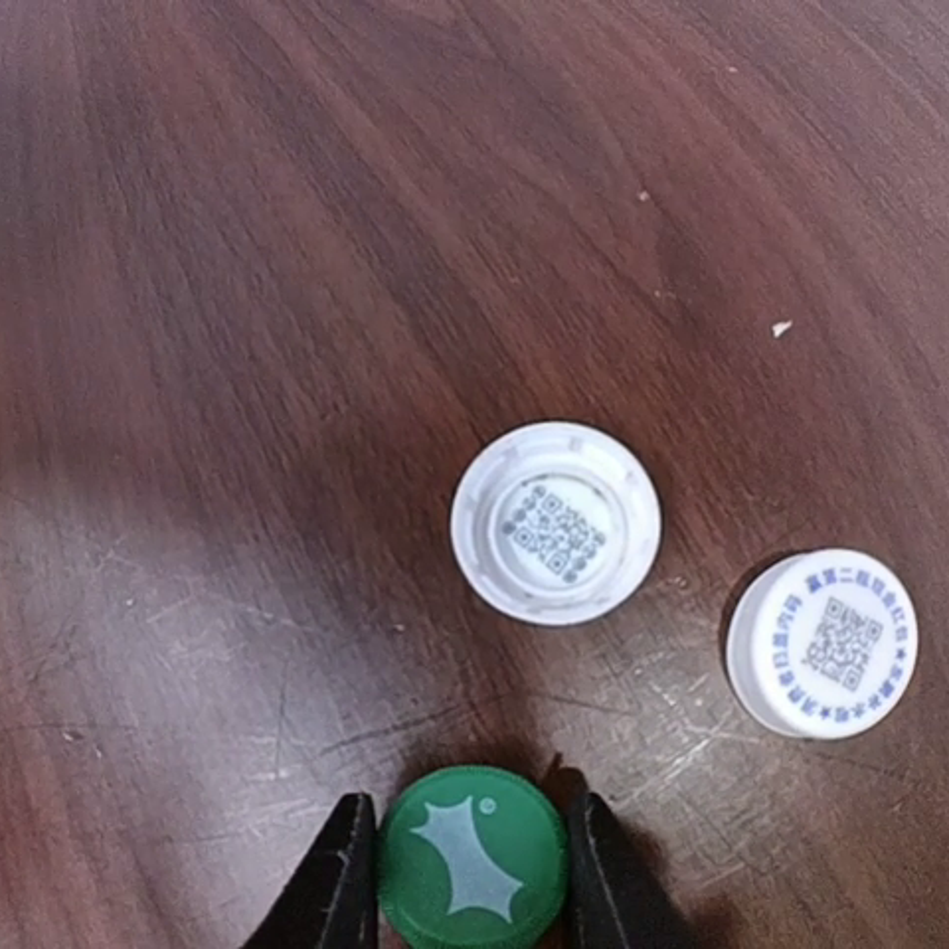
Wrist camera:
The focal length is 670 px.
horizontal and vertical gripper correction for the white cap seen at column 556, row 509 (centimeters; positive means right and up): (1.3, 4.1)
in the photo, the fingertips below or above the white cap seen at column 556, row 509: below
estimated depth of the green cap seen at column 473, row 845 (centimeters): 8.2
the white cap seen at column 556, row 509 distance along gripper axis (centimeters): 2.8
